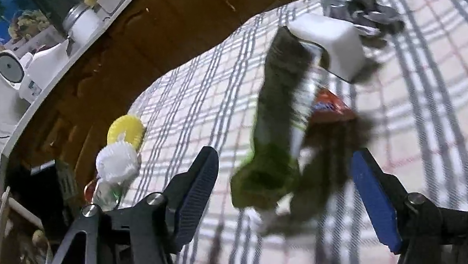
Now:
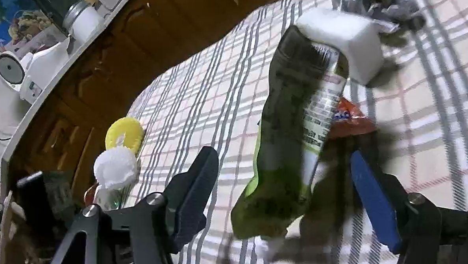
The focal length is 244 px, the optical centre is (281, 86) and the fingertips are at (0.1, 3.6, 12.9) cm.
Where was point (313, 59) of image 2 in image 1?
[300, 54]
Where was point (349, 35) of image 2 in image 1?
[333, 36]
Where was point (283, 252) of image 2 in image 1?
[275, 227]
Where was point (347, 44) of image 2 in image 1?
[331, 44]
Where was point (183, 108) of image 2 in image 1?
[183, 106]
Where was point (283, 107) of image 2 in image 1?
[276, 93]
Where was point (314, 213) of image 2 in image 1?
[302, 192]
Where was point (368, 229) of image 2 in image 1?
[350, 203]
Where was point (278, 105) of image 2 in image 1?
[271, 91]
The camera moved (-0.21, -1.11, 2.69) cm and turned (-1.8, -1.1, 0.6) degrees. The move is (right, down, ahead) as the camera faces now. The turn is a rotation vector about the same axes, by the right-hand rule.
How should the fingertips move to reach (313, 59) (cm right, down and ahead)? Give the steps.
Same point in image 1: (300, 54)
Lens distortion: small
Corrected for the turn = (300, 54) rotated by (1.8, 1.1, -0.6) degrees = (304, 46)
Disparity in y = 46 − 59 = -13 px
Pixels from centre = 46 − 86 = -40 px
Depth = (focal length × move down − pixels from centre × move ahead) ÷ disparity = (244 × (-1.11) − (-40) × 2.69) ÷ (-13) = (-270.84 − (-107.6)) ÷ (-13) = -163.24 ÷ (-13) = 12.6 cm
Right of the camera = (x − centre x) × depth ÷ focal length = (313 − 281) × 12.6 ÷ 244 = 1.7 cm
Down from the camera = (y − centre y) × depth ÷ focal length = (59 − 86) × 12.6 ÷ 244 = -1.4 cm
Offset = (right, down, depth) − fingertips = (1.7, -1.4, 12.6) − (0.1, 3.6, 12.9) = (1.6, -5.0, -0.3) cm
Between the fingers? no
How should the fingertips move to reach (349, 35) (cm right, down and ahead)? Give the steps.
Same point in image 1: (333, 36)
Lens distortion: too large to triangulate
Estimated depth ≈ 16.8 cm
Right of the camera ≈ 4.9 cm
Down from the camera ≈ -3.7 cm
Offset = (right, down, depth) − fingertips = (4.9, -3.7, 16.8) − (0.1, 3.6, 12.9) = (4.8, -7.3, 3.9) cm
Between the fingers? no
